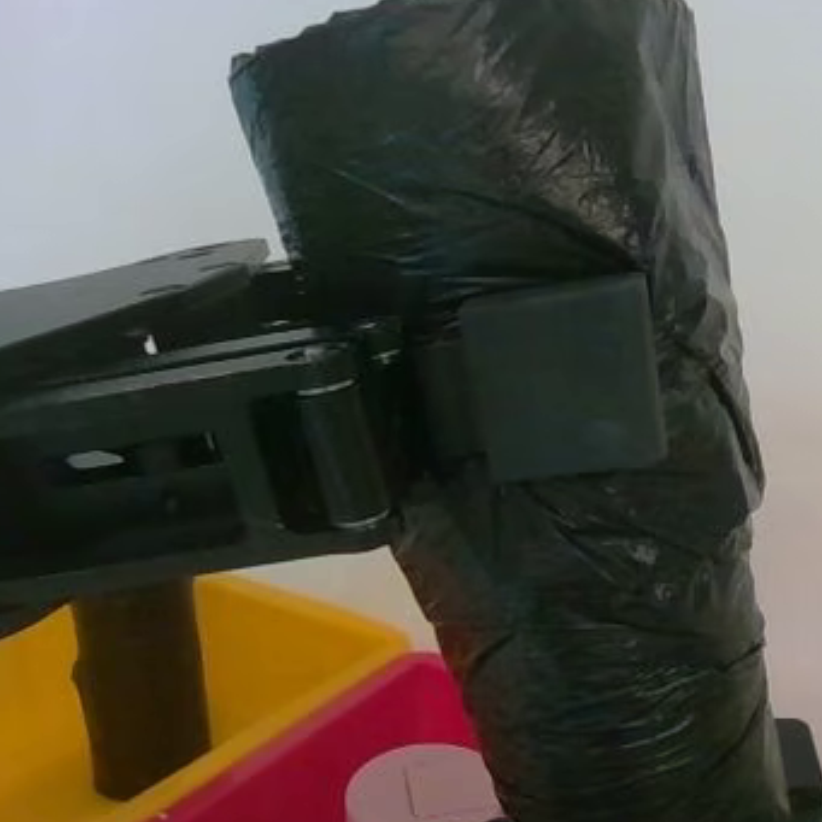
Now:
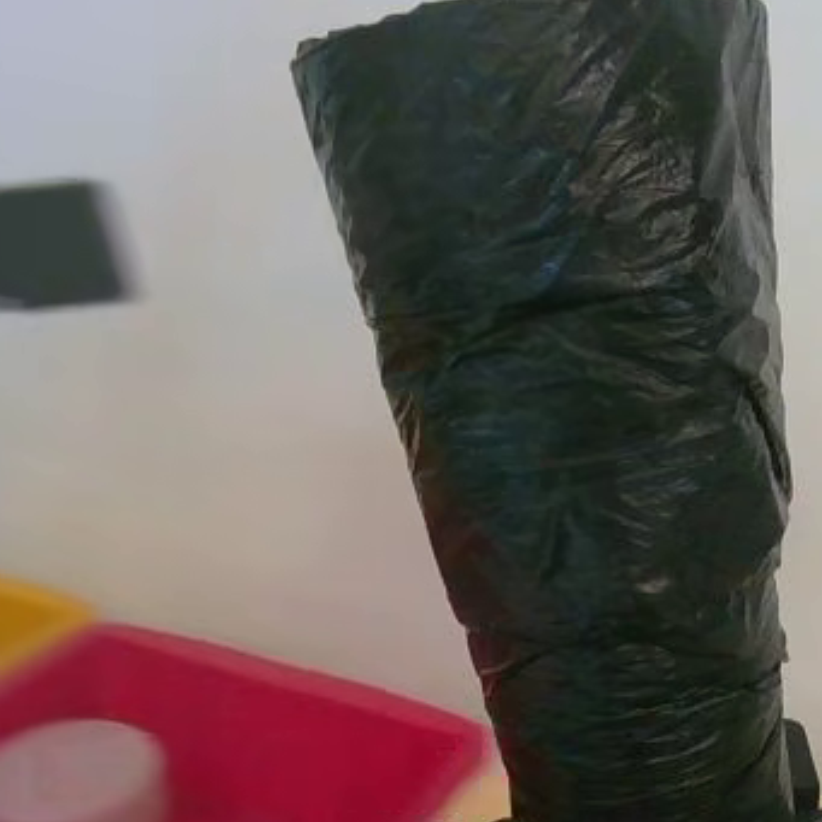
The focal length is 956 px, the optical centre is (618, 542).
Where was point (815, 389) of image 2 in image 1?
out of view
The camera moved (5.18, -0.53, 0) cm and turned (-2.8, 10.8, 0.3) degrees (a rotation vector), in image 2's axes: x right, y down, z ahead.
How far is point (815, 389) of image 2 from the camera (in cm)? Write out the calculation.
Match in image 1: out of view, so can't triangulate
Depth: about 38.1 cm
